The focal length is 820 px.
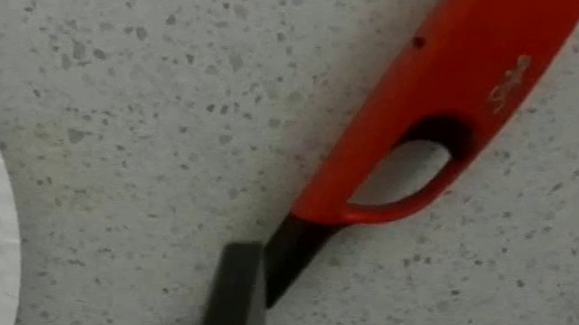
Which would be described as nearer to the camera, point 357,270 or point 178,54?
point 178,54

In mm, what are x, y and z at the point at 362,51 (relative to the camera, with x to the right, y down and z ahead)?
(24, -36, 266)

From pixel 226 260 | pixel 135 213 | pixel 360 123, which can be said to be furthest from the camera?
pixel 135 213

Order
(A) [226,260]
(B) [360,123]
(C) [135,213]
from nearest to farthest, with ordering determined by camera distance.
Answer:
1. (A) [226,260]
2. (B) [360,123]
3. (C) [135,213]

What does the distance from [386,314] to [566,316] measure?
0.229 ft

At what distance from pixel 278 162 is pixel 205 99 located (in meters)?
0.032

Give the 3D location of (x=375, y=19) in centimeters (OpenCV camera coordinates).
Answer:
(2.7, -4.6, 26.3)

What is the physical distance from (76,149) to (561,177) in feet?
0.544

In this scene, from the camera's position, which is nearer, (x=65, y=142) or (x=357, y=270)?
(x=65, y=142)

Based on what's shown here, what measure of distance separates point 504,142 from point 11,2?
0.164 meters

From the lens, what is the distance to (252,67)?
26.4cm

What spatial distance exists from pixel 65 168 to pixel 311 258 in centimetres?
8.5

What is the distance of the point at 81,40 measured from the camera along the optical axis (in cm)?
25.6

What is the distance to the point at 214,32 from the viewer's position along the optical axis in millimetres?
259

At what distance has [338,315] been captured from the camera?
295mm

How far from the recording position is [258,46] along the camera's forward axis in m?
0.262

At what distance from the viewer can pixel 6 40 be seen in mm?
254

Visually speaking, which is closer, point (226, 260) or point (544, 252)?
point (226, 260)

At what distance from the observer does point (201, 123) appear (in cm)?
26.8

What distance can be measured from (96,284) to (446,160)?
0.417 ft

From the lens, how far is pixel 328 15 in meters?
0.261

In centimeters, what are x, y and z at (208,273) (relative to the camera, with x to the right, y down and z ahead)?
(-2.8, 3.9, 28.5)

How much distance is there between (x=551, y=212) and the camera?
11.43 inches
